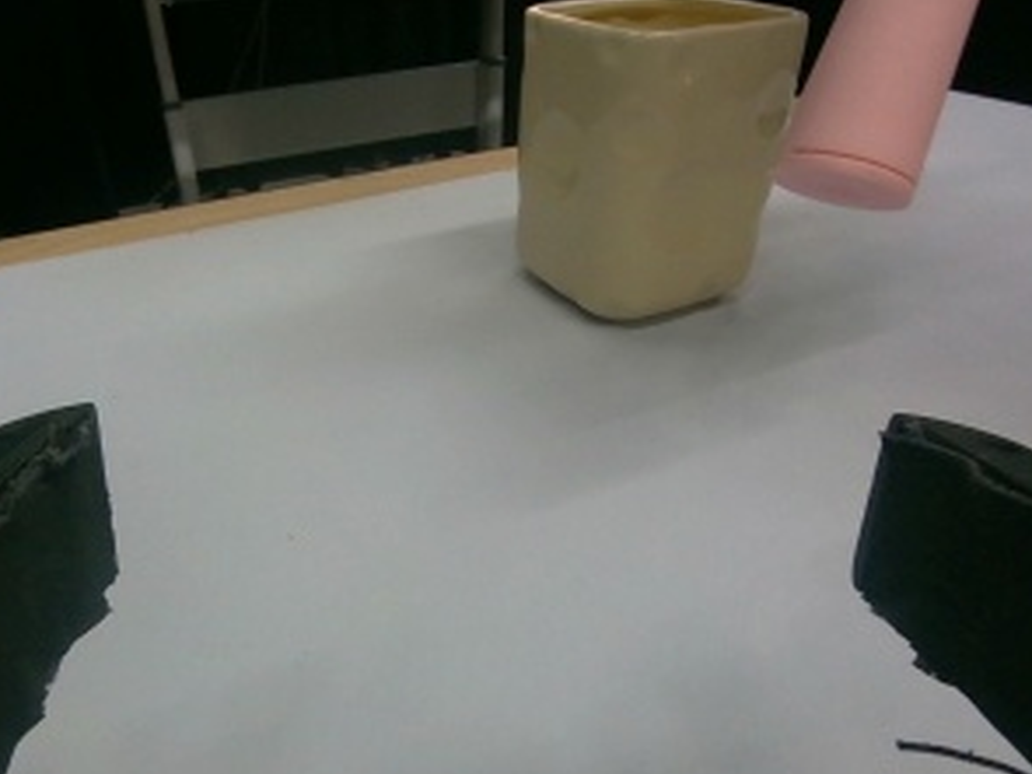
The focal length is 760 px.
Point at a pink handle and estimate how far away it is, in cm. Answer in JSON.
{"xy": [869, 106], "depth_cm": 14.6}
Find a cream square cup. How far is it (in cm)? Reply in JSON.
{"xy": [662, 68], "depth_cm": 25.0}
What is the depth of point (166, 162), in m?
1.64
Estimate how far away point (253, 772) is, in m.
0.16
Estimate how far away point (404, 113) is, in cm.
179.5
